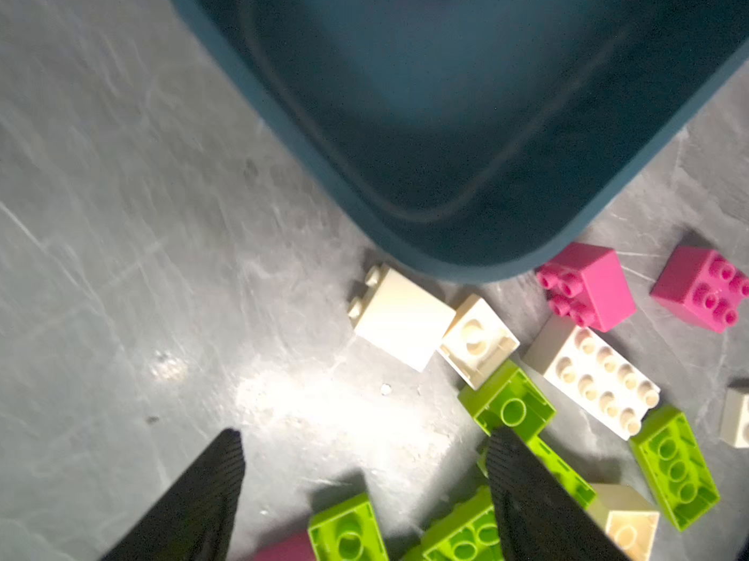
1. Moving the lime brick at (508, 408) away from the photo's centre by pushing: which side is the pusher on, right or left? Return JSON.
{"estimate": "left"}
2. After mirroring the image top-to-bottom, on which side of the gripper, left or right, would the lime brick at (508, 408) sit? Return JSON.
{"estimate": "right"}
